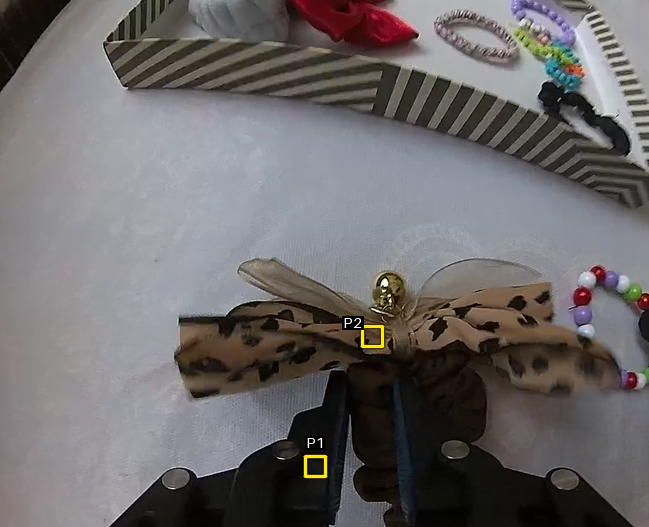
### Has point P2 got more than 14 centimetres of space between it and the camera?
no

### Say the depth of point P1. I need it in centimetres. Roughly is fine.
7

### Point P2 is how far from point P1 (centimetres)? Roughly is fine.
5

